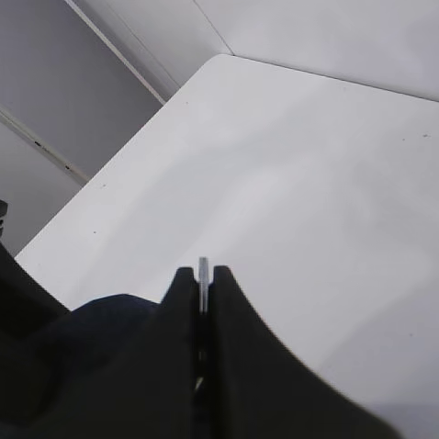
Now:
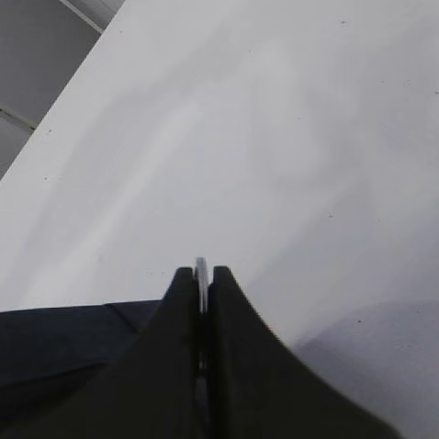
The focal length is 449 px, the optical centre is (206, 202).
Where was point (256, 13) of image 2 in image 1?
[331, 110]
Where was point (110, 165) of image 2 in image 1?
[164, 231]
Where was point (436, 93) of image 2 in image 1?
out of view
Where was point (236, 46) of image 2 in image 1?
[308, 137]
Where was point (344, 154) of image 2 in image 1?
[426, 269]
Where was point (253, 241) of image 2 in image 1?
[319, 341]
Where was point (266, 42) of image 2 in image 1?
[341, 140]
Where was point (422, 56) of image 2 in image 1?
out of view
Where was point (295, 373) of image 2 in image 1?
on the gripper
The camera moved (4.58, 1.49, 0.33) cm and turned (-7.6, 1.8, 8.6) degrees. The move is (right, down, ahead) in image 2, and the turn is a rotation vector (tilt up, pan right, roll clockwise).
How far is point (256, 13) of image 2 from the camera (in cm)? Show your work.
Same point in image 1: (331, 110)
Lens distortion: small
Corrected for the turn = (331, 110) rotated by (7.6, -1.8, -8.6) degrees = (300, 30)
Disparity in x = 300 - 256 = 44 px
Pixels from centre = 300 - 206 = 94 px
Depth = (focal length * move right - pixels from centre * move ahead) / disparity = (449 * 4.58 - 94 * 0.33) / 44 = (2056.42 - 31.02) / 44 = 2025.4 / 44 = 46.0 cm
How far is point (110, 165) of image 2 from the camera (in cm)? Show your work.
Same point in image 1: (164, 231)
Lens distortion: small
Corrected for the turn = (164, 231) rotated by (7.6, -1.8, -8.6) degrees = (150, 179)
Disparity in x = 150 - 110 = 40 px
Pixels from centre = 150 - 206 = -56 px
Depth = (focal length * move right - pixels from centre * move ahead) / disparity = (449 * 4.58 - (-56) * 0.33) / 40 = (2056.42 - (-18.48)) / 40 = 2074.9 / 40 = 51.9 cm
